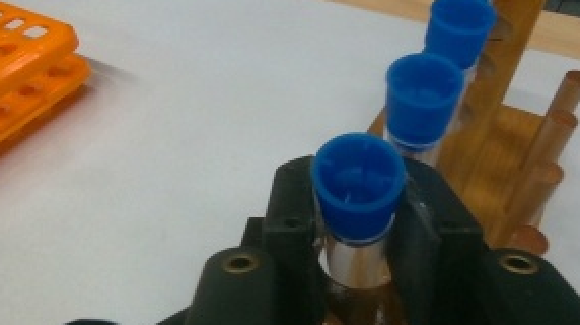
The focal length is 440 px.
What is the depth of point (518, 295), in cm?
6.1
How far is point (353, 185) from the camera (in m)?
0.085
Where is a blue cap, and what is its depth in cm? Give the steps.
Location: (355, 169)
Edge pixels: (357, 135), (357, 242)
Size in the image = 242 - 135 = 107 px
Actual size ≈ 2.0 cm
Distance from the camera = focal length × actual size / size in the image = 440 × 2.0 / 107 = 8.2 cm
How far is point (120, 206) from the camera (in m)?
0.236
